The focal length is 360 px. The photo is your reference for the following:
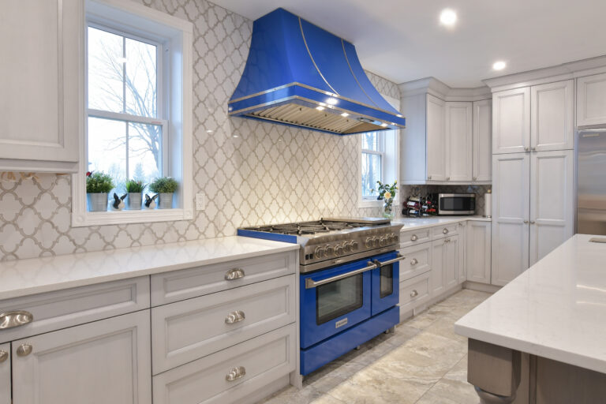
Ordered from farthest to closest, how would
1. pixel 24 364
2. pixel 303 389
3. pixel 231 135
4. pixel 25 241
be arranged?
pixel 231 135 → pixel 303 389 → pixel 25 241 → pixel 24 364

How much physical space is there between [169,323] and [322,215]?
79.9 inches

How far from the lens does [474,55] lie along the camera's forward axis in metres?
3.60

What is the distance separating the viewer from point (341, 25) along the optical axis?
9.55 ft

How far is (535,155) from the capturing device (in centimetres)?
407

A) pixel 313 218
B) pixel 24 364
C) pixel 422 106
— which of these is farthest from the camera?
pixel 422 106

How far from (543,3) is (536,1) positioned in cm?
7

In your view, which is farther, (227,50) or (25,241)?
(227,50)

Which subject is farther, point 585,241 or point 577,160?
point 577,160

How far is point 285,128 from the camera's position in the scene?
10.2 ft

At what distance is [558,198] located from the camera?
3930 mm

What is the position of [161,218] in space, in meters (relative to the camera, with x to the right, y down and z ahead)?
(-0.91, 0.10, 2.30)

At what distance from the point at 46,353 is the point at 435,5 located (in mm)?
3080

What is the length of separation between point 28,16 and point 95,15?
2.47 ft

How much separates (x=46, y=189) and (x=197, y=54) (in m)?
1.29

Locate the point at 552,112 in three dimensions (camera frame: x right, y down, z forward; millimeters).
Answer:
(2776, -996, 3963)

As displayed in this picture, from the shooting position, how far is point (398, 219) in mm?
4277

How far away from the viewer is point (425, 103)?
14.4ft

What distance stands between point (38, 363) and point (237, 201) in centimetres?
160

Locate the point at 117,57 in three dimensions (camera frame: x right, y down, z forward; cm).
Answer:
(-119, -92, 229)

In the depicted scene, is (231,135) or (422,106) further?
(422,106)

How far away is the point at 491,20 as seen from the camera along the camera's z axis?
286 centimetres

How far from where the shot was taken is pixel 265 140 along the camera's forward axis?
293 cm
